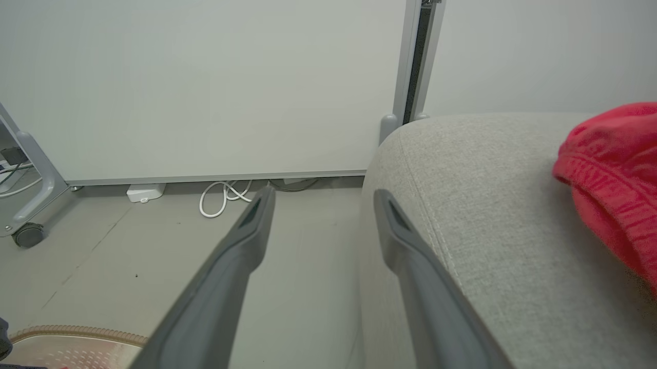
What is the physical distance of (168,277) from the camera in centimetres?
54.8

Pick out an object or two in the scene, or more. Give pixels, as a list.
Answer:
- red shorts (611,173)

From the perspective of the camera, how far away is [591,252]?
13.8cm

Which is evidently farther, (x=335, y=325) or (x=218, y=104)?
(x=218, y=104)

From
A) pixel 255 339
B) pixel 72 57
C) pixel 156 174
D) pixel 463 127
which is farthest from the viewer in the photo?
pixel 156 174

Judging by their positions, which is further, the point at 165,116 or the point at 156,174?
the point at 156,174

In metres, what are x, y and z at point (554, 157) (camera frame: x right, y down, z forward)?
(0.206, -0.023, 0.217)

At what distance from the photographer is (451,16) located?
486 mm

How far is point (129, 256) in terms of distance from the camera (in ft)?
1.951

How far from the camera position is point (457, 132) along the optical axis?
0.285 m

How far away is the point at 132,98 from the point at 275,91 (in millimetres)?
340

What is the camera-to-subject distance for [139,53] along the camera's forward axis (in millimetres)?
519

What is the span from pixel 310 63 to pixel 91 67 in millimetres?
486

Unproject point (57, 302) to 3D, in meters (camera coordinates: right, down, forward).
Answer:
(-0.569, 0.255, 0.501)

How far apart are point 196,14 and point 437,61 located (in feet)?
1.653

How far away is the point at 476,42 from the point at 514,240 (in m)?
0.524

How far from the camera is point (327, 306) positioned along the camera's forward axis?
0.489m

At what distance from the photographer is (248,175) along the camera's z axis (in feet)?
2.366
